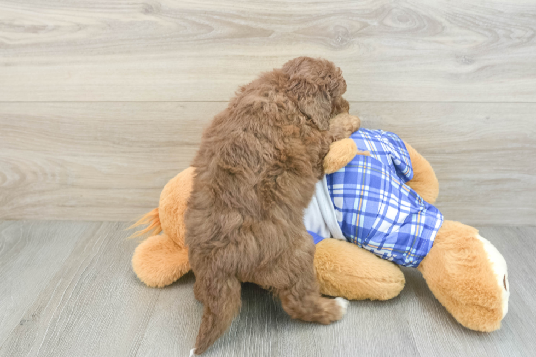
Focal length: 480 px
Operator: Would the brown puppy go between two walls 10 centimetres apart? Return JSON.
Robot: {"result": false}
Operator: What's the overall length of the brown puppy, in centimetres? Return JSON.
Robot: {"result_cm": 36.8}
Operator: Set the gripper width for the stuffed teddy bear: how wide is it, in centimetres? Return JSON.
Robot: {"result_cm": 22.0}
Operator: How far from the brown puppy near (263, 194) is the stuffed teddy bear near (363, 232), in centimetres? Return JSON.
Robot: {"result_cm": 15.2}
